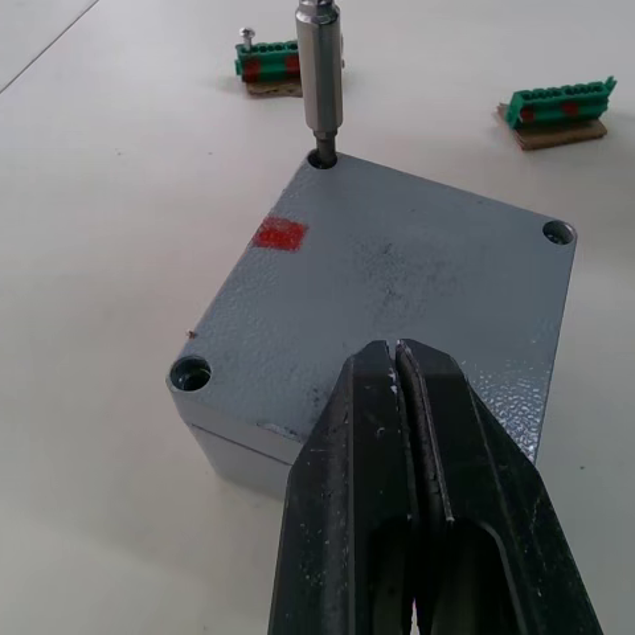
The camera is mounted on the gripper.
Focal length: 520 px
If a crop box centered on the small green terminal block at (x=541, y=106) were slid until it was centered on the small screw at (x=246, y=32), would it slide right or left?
Left
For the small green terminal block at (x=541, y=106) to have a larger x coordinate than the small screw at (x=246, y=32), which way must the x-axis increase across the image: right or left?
Right
